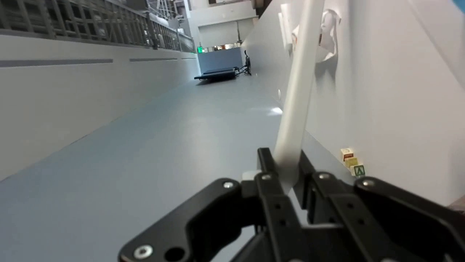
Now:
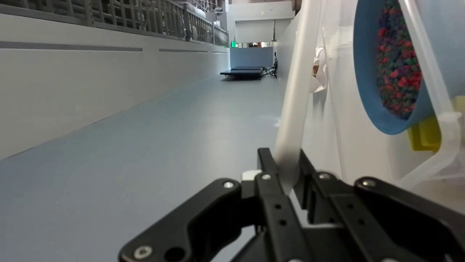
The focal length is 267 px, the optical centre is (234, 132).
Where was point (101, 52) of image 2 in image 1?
[70, 65]
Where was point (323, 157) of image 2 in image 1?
[339, 130]
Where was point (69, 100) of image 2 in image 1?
[42, 121]
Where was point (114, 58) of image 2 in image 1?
[85, 71]
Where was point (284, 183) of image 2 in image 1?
on the gripper
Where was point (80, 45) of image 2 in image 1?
[46, 60]
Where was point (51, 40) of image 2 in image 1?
[12, 56]
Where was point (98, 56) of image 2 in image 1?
[68, 70]
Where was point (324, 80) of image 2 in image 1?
[333, 46]
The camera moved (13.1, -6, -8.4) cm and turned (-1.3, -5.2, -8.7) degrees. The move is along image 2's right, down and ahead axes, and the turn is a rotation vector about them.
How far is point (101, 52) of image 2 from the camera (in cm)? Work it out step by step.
Match in image 1: (70, 65)
Lens distortion: small
Corrected for the turn = (70, 65) rotated by (1.3, 5.2, 8.7) degrees = (112, 41)
Parallax in x = 112 - 101 = 11 px
Pixels from centre = 112 - 234 = -122 px
Depth = (focal length * move right - pixels from centre * move ahead) / parallax = (267 * 13.1 - (-122) * (-8.4)) / 11 = (3497.7 - 1024.8) / 11 = 2472.9 / 11 = 224.8 cm
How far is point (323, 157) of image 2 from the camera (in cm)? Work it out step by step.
Match in image 1: (339, 130)
Lens distortion: small
Corrected for the turn = (339, 130) rotated by (1.3, 5.2, 8.7) degrees = (367, 142)
Parallax in x = 367 - 323 = 44 px
Pixels from centre = 367 - 234 = 133 px
Depth = (focal length * move right - pixels from centre * move ahead) / parallax = (267 * 13.1 - 133 * (-8.4)) / 44 = (3497.7 - (-1117.2)) / 44 = 4614.9 / 44 = 104.9 cm
